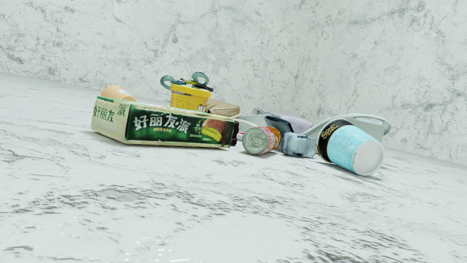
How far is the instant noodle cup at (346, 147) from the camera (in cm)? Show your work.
Edge pixels: (321, 130), (380, 168)
True size ≈ 15.2 cm
Size in pixels = √((380 − 321)² + (168 − 130)²) = 70 px
Focal length ≈ 330 px
Depth = focal length × true size ÷ size in pixels = 330 × 15.2 ÷ 70 = 71.7 cm
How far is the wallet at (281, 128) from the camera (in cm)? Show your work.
Edge pixels: (264, 117), (282, 142)
True size ≈ 7.9 cm
Size in pixels = √((282 − 264)² + (142 − 117)²) = 31 px
Depth = focal length × true size ÷ size in pixels = 330 × 7.9 ÷ 31 = 84.1 cm
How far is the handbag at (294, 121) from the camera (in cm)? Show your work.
Edge pixels: (252, 111), (309, 128)
True size ≈ 22.1 cm
Size in pixels = √((309 − 252)² + (128 − 111)²) = 59 px
Depth = focal length × true size ÷ size in pixels = 330 × 22.1 ÷ 59 = 123.6 cm
